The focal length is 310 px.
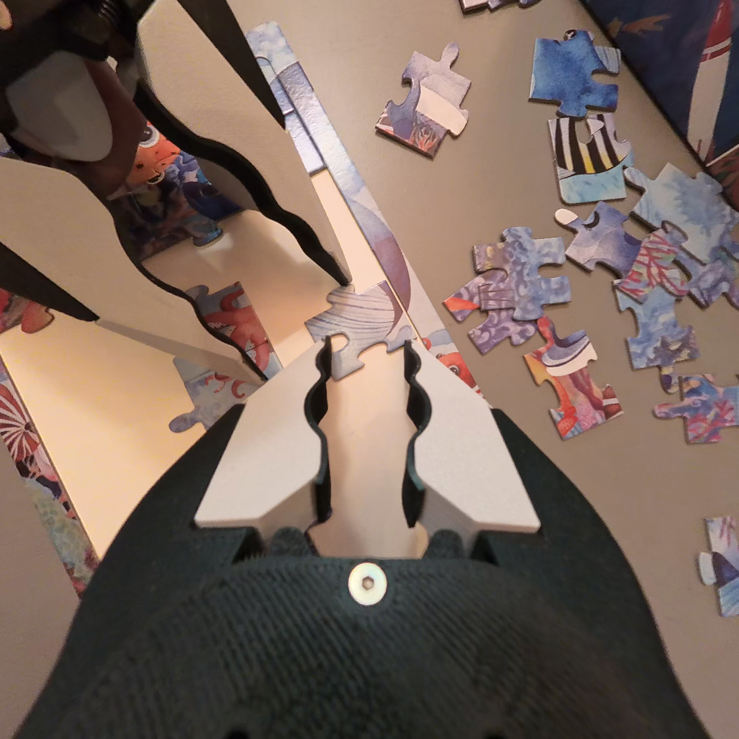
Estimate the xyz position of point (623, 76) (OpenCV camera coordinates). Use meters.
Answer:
(0.137, -0.158, 0.168)

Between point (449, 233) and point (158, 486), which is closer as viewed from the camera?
point (158, 486)

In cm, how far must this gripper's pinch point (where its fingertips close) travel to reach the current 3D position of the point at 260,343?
5.5

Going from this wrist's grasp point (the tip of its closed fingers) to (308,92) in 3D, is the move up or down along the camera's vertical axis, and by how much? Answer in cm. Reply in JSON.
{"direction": "up", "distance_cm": 13.3}

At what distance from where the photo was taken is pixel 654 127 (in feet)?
0.544

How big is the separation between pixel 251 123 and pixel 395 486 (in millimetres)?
158

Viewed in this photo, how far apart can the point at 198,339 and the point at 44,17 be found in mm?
82

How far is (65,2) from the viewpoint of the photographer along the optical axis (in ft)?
0.237

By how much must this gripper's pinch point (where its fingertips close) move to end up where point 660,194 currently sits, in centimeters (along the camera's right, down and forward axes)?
(15.2, -7.7, 0.9)

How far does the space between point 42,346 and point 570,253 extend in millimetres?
272

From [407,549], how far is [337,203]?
179 mm

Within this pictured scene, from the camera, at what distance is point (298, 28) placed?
0.166 meters

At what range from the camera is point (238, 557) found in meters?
0.057

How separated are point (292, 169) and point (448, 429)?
0.355 feet

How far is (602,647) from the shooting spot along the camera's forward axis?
43 millimetres

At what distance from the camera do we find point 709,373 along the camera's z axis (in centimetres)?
15.9

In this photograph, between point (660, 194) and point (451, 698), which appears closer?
point (451, 698)

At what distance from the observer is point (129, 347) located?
0.155 meters

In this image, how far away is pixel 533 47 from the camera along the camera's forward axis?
16.7 centimetres

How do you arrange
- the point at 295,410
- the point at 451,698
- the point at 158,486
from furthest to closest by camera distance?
the point at 295,410
the point at 158,486
the point at 451,698

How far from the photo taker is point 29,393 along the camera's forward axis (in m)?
0.154

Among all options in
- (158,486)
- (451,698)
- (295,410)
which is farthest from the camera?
(295,410)

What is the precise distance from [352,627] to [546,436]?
145 millimetres

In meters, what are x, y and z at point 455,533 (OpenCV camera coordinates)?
(0.017, 0.032, 0.060)

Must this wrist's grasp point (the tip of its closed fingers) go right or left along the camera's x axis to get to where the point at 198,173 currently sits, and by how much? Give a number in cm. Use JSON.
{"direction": "left", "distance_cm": 8.8}

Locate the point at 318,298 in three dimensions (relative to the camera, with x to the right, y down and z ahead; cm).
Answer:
(-2.6, -3.7, 15.9)

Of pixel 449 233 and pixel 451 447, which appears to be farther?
pixel 449 233
